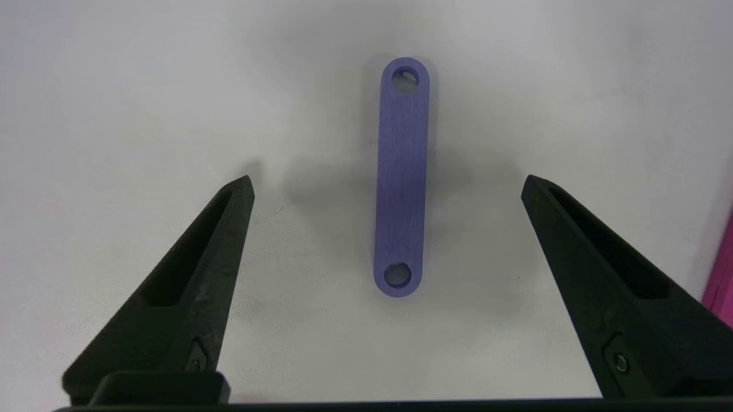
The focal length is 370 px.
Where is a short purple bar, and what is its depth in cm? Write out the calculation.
Pixel: (403, 105)
Edges: (397, 296), (406, 57)
Size in pixels = sqrt((406 - 397)**2 + (296 - 57)**2) = 239 px
True size ~ 8.8 cm
Distance from the camera = focal length * true size / size in pixels = 370 * 8.8 / 239 = 13.6 cm
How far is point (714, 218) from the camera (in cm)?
14.2
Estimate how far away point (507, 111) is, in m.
0.143
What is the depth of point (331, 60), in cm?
14.3
